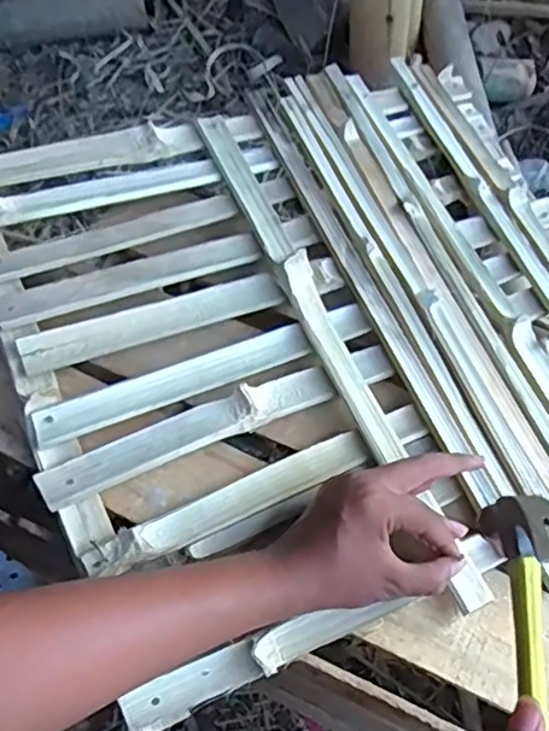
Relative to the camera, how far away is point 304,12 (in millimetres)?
1223

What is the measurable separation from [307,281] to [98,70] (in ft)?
2.76

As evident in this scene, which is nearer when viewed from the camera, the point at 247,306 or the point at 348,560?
the point at 348,560

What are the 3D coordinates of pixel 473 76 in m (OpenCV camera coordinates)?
(0.317, -0.447, 1.117)

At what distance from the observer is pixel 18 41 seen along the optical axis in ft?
4.14

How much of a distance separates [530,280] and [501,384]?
0.391 ft

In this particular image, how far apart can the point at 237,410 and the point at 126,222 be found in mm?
208

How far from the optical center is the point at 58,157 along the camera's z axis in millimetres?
649

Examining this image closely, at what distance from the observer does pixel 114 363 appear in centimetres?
59.7

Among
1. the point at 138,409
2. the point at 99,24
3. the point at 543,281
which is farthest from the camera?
the point at 99,24

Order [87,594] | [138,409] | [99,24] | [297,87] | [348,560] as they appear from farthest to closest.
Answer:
[99,24] > [297,87] > [138,409] > [348,560] > [87,594]

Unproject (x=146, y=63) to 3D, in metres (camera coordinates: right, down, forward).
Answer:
(-0.207, -0.497, 1.258)

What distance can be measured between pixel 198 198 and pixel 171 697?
1.388ft

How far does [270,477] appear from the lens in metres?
0.51

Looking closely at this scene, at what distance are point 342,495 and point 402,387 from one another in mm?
145

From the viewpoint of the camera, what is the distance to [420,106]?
709 mm

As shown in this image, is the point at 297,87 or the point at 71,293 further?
the point at 297,87

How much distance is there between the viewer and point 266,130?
0.69 m

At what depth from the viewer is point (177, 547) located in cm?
48.4

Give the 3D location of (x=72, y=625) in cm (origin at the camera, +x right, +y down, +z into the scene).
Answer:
(-11.0, 14.3, 36.8)

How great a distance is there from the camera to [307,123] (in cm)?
68.9

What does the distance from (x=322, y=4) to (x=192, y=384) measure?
2.969ft

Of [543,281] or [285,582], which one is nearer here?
[285,582]
